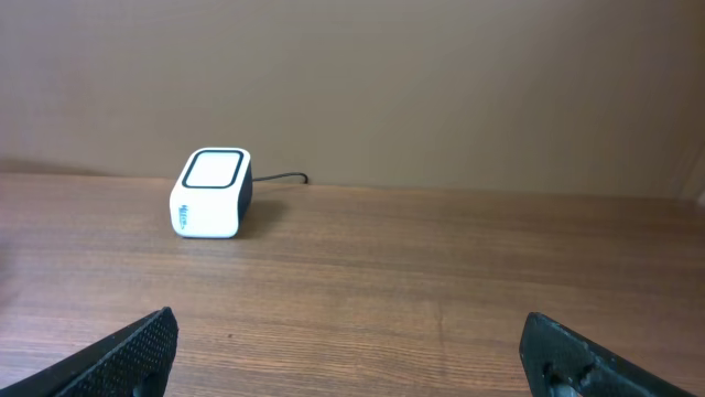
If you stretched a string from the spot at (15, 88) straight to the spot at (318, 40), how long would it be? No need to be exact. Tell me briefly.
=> ~54 cm
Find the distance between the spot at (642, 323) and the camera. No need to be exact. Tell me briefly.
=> That's 35 cm.
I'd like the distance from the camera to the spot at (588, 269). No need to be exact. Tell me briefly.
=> 42 cm, roughly.
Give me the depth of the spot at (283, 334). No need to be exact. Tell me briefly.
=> 33 cm from the camera.
